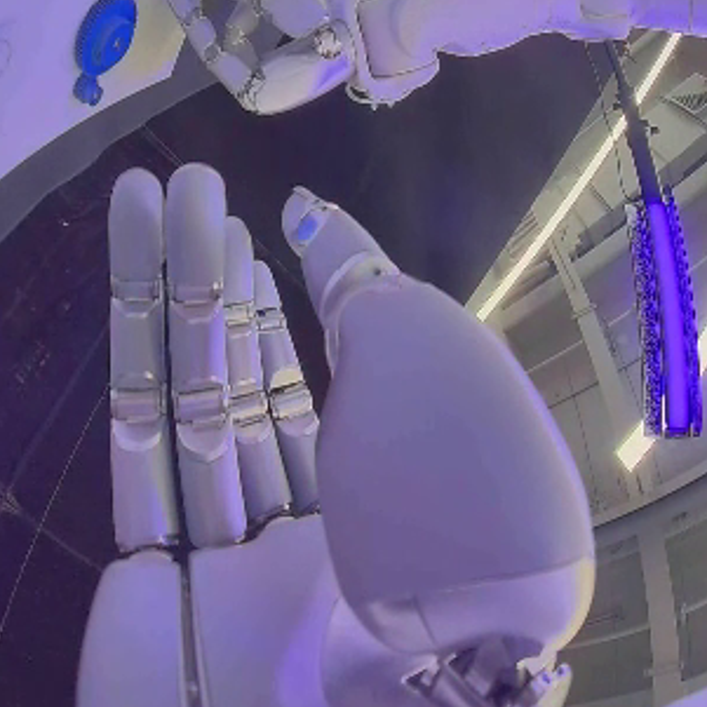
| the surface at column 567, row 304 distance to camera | 209.8 centimeters |
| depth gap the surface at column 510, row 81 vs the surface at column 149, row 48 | 62.8 centimeters |
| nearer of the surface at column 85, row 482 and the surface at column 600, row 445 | the surface at column 85, row 482 |
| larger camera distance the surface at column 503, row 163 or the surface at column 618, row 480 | the surface at column 618, row 480 |
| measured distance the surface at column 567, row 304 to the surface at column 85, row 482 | 279.1 centimeters |
